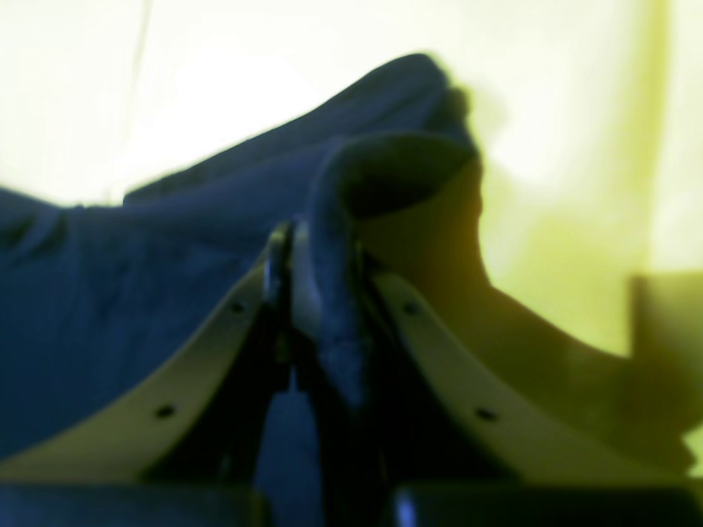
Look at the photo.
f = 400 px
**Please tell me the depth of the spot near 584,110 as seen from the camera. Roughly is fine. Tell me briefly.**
Around 14 cm.

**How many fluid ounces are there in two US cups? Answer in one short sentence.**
Two US cups hold 16 fluid ounces.

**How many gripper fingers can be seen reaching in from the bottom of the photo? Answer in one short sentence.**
There are two gripper fingers.

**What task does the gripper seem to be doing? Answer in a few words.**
Handling dark blue cloth

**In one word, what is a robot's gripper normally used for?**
Grasping

